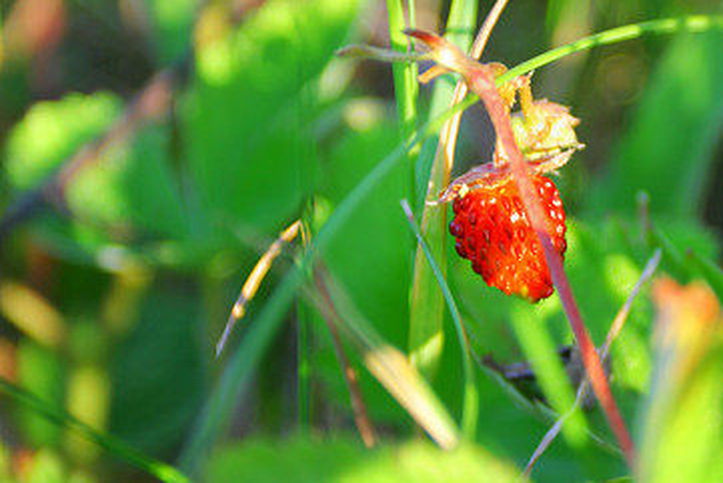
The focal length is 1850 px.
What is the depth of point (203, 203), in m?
0.25
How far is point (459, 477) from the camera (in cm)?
13.0
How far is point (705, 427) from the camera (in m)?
0.13
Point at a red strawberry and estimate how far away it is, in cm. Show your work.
Position in the image: (507, 235)
Edges: (481, 181), (541, 299)
Apparent size = √((541 − 481)² + (299 − 181)²) = 132 px
True size ≈ 1.2 cm
Depth = focal length × true size ÷ apparent size = 1850 × 1.2 ÷ 132 = 16.8 cm
